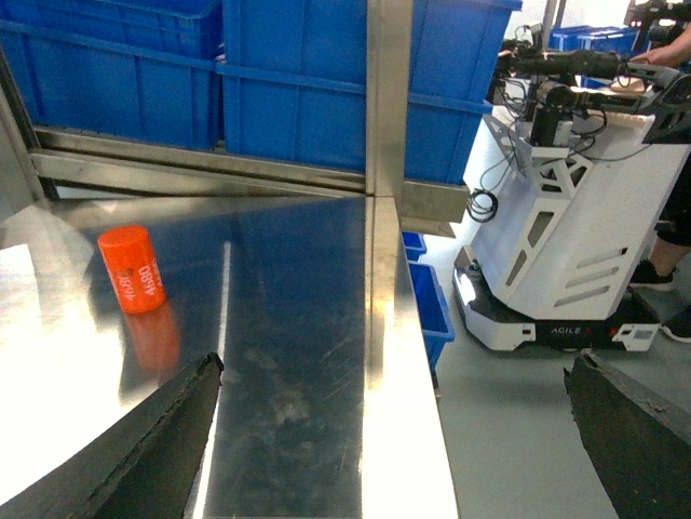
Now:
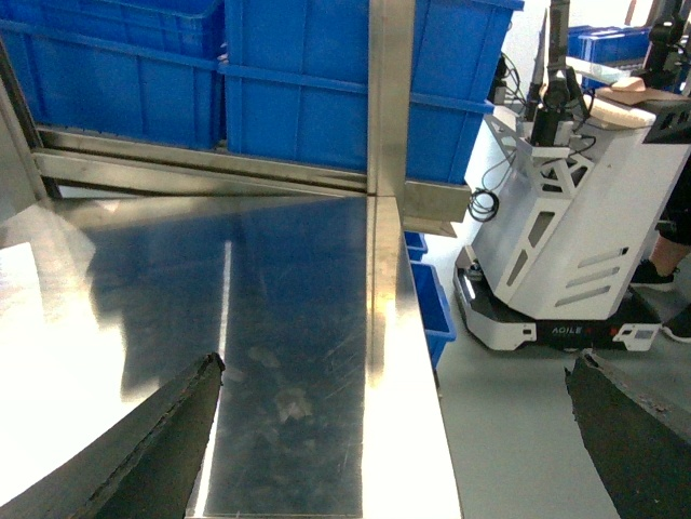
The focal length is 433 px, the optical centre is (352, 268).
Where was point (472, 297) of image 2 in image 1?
[471, 298]
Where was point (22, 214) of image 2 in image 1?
[19, 215]
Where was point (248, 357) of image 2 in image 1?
[246, 358]
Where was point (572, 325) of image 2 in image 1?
[571, 326]
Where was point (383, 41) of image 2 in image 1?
[382, 41]
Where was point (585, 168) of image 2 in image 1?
[584, 168]
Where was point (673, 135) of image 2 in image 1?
[672, 135]
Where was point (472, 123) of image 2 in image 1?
[471, 123]
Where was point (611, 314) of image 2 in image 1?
[610, 314]
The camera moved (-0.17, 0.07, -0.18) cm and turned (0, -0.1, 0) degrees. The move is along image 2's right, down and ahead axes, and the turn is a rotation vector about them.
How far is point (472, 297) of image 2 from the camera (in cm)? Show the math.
In image 1: (471, 298)
Lens distortion: small
Corrected for the turn = (471, 298) rotated by (0, 0.1, 0) degrees = (472, 298)
Shift in y = 298 - 297 = 1 px, too small to triangulate
Depth: about 160.5 cm
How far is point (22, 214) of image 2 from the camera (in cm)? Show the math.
In image 1: (19, 215)
Lens distortion: small
Corrected for the turn = (19, 215) rotated by (0, 0.1, 0) degrees = (20, 215)
Shift in x = 20 - 22 = -2 px, too small to triangulate
Depth: about 67.7 cm
